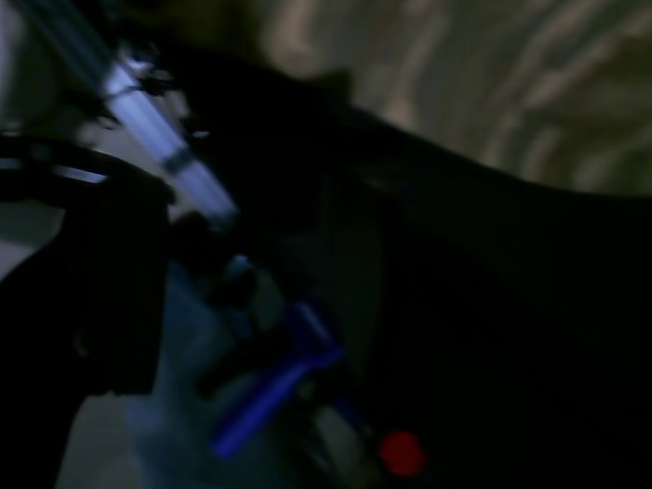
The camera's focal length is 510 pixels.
- est. distance the t-shirt @ (x=528, y=22) to the surface at (x=435, y=5): 4.0 cm
- farthest of the t-shirt @ (x=528, y=22) and the surface at (x=615, y=166): the surface at (x=615, y=166)
- the surface at (x=639, y=194) farther than the surface at (x=602, y=19) by: 8.2 cm
- farther of the surface at (x=485, y=99) and the surface at (x=435, y=5): the surface at (x=485, y=99)
- estimated depth of the surface at (x=561, y=66): 19.4 cm
- the surface at (x=383, y=39) z distance from camera: 15.4 cm
